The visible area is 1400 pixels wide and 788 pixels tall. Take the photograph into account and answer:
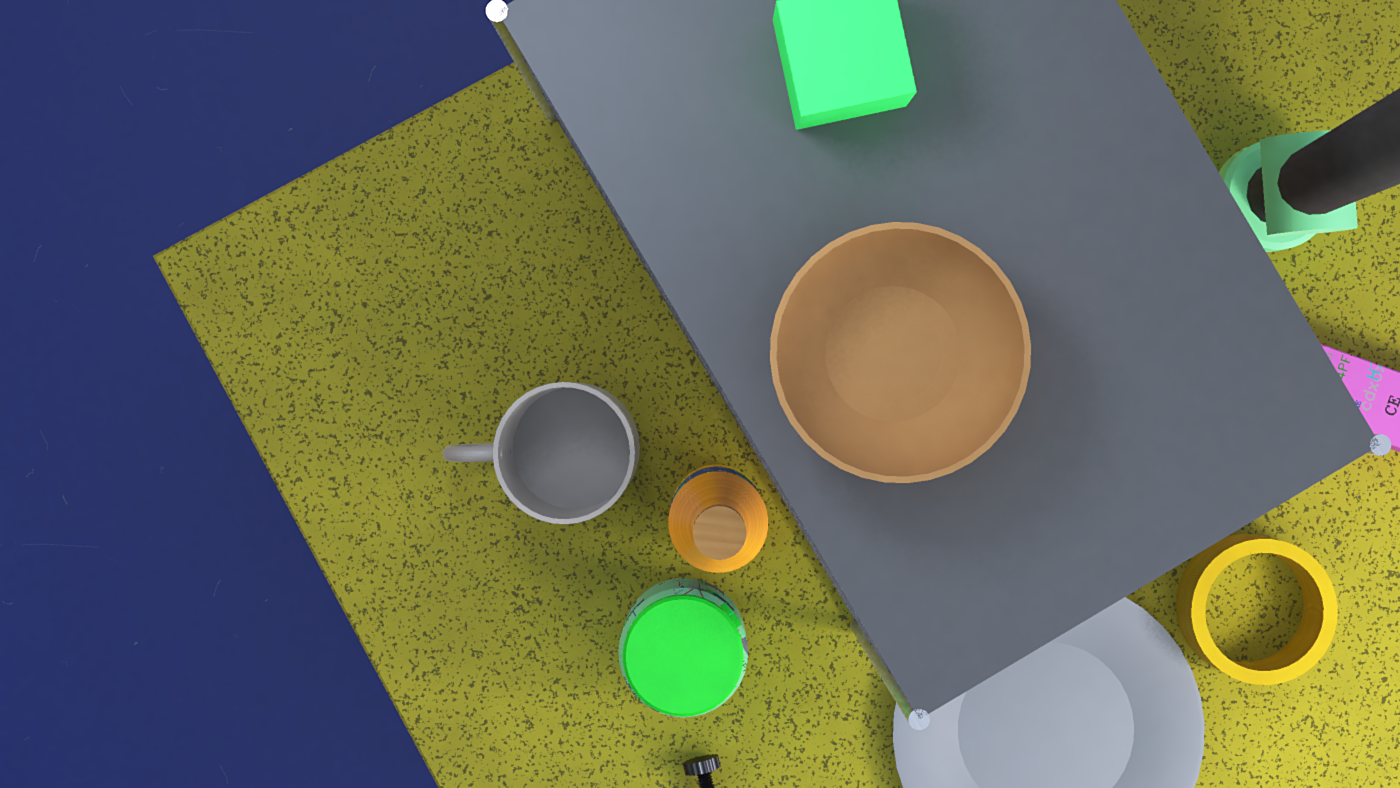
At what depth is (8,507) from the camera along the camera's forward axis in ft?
7.10

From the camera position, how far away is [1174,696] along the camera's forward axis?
57.64 inches

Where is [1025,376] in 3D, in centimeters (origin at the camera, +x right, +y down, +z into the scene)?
(14.9, -0.8, 102.0)

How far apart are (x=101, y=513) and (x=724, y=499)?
3.448 ft

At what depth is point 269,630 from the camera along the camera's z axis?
216.6 centimetres

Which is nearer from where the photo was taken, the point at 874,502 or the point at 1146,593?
the point at 874,502

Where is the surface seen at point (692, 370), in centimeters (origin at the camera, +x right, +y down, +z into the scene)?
(-0.5, -1.6, 147.6)

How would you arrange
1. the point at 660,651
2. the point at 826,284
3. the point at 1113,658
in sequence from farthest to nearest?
the point at 1113,658
the point at 660,651
the point at 826,284

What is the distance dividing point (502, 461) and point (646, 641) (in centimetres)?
14.3

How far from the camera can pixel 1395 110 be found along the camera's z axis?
1.00 meters

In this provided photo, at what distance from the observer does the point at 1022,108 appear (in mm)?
1065

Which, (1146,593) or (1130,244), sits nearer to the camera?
(1130,244)

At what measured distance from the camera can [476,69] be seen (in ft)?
7.10

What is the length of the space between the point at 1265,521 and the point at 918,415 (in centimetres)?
50.2

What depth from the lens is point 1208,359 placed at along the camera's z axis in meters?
1.06

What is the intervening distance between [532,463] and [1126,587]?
0.52 metres

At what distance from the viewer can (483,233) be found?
4.842 feet

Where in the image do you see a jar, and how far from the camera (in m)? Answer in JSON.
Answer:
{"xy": [683, 647], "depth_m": 1.377}
